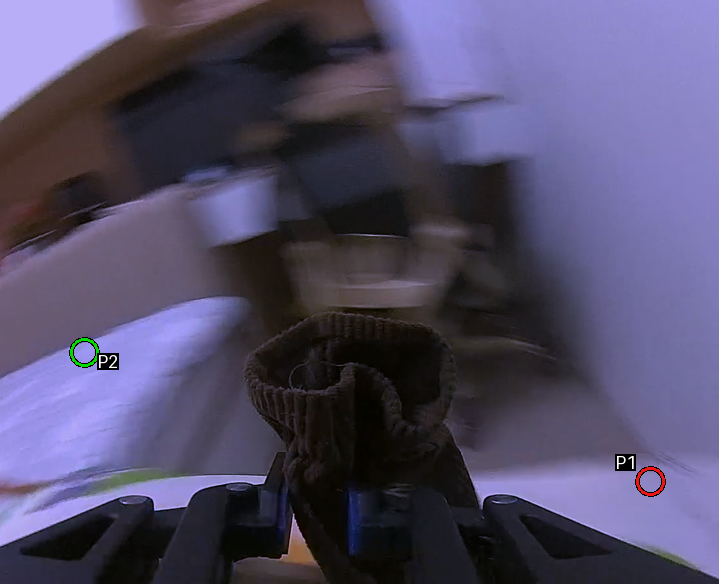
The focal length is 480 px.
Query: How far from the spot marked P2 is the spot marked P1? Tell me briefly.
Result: Approximately 1.352m.
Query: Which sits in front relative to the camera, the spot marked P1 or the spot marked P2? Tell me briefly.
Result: The spot marked P1 is nearer the lens.
